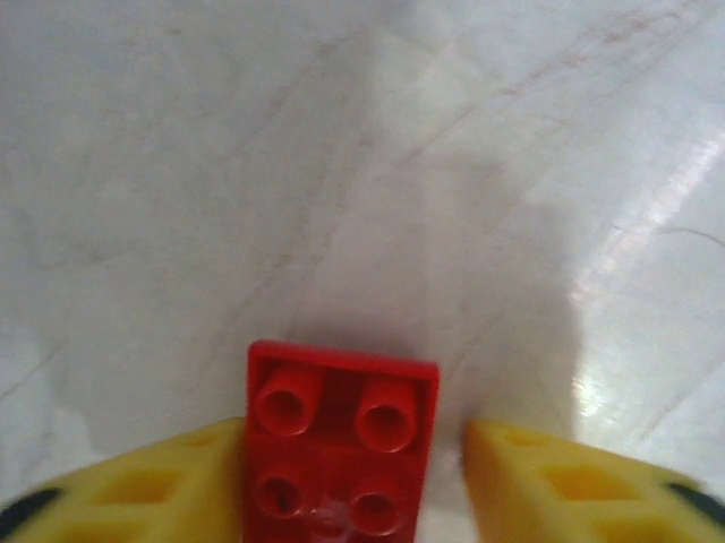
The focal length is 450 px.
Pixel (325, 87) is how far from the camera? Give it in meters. 0.078 m
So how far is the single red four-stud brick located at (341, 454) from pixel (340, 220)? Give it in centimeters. 4.1 cm
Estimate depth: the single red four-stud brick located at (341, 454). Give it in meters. 0.075 m
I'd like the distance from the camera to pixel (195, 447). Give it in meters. 0.076 m
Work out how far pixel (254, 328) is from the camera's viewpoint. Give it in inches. 3.6 in
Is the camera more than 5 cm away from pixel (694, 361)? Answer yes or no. Yes
